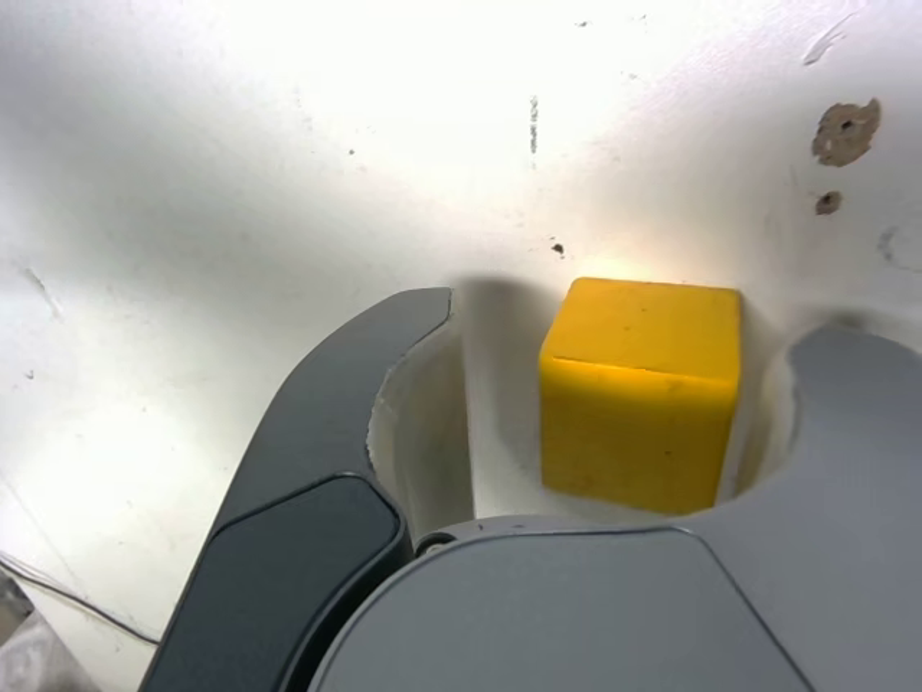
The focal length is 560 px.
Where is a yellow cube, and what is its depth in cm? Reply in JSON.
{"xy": [638, 366], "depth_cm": 11.4}
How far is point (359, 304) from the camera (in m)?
0.18
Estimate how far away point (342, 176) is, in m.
0.16
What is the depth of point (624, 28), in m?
0.12
